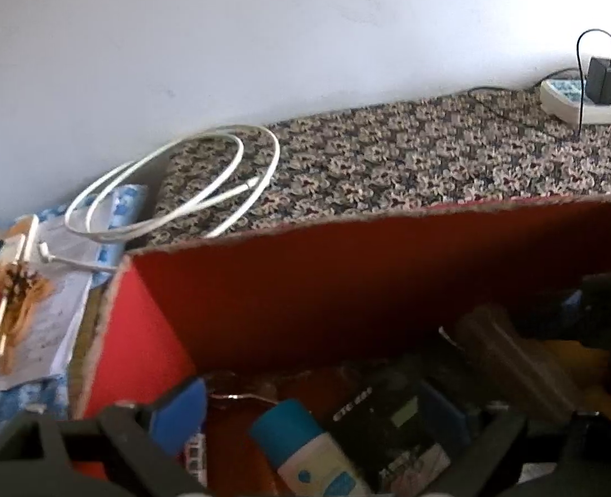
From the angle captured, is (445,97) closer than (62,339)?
No

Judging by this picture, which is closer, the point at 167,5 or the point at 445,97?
the point at 167,5

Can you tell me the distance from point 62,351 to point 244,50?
42.4cm

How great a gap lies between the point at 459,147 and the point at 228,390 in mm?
375

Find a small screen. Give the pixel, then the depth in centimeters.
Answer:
(389,419), 20.6 centimeters

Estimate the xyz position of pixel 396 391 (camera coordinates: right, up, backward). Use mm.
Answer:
(50, -78, -214)

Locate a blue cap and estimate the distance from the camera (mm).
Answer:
(286, 425), 216 mm

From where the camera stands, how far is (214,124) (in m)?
0.570

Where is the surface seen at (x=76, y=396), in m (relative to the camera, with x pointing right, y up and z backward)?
(-0.195, -0.121, -0.296)

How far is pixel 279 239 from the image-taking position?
0.198 metres

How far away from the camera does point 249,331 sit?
9.43 inches

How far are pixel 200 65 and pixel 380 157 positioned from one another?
0.275m

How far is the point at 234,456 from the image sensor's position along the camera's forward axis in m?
0.228

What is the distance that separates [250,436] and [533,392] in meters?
0.168

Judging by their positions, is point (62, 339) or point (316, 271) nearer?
point (316, 271)

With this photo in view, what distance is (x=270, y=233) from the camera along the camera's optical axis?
196 millimetres

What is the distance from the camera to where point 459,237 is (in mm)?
199

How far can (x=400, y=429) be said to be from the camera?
7.90 inches

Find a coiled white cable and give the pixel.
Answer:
[194,191]

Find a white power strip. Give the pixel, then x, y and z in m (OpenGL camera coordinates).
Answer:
(591, 109), at (0.392, 0.203, -0.453)

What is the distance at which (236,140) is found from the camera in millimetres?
502
